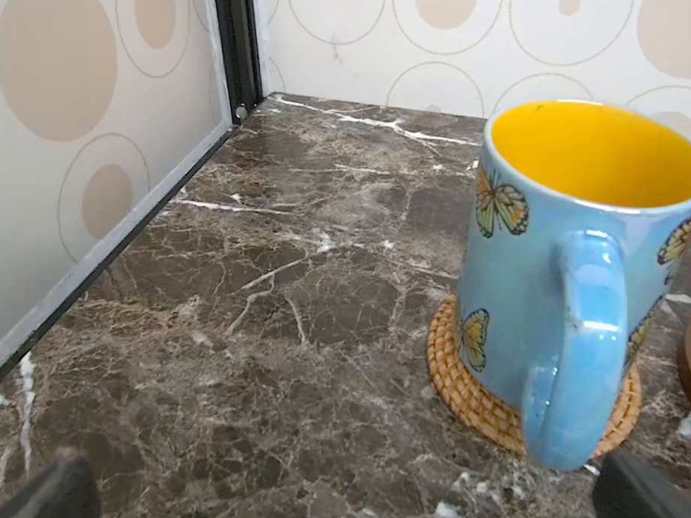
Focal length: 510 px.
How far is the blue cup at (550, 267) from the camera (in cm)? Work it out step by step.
True size: about 13.4 cm
Endpoints: (494, 394), (621, 107)
Size in the image = sqrt((621 - 494)^2 + (394 - 107)^2) = 314 px
Depth = focal length * true size / size in the image = 510 * 13.4 / 314 = 21.8 cm
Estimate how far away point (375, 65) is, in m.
0.536
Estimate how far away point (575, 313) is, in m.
0.157
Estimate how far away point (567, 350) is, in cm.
15.5
